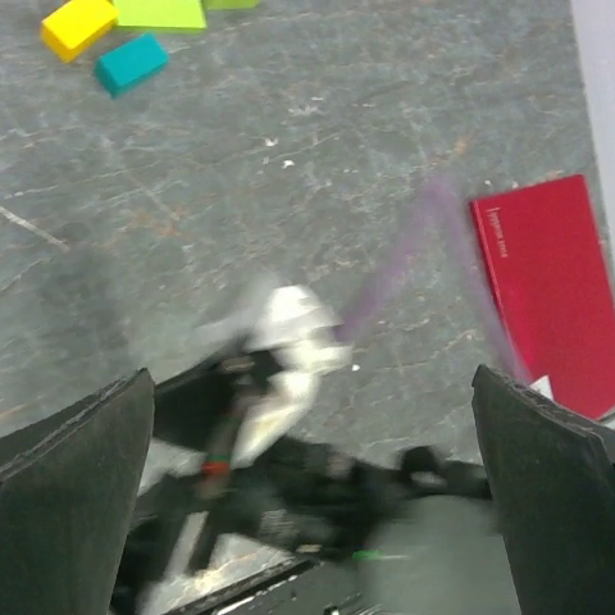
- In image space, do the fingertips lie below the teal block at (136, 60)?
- Yes.
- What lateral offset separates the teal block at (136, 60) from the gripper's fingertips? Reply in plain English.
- The sideways correction needed to align the end effector with the teal block at (136, 60) is 13.8 cm left.
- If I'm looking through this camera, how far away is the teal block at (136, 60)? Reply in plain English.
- In this image, the depth of the teal block at (136, 60) is roughly 42.4 cm.
